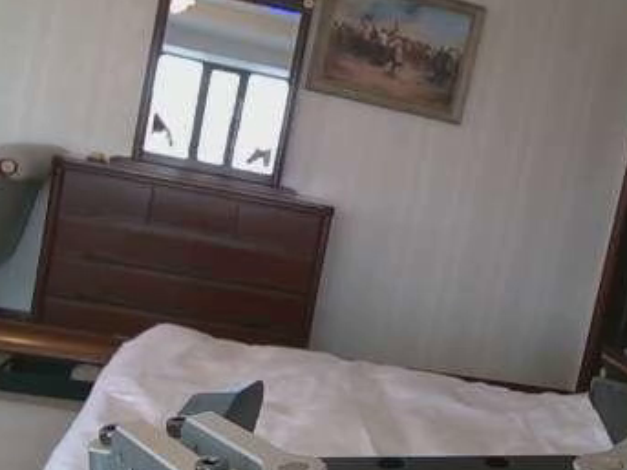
| viewer distance to point (128, 74) | 11.4 feet |
| estimated depth of point (518, 322) | 12.4 feet |
| camera-to-point (154, 19) distance | 11.2 feet |
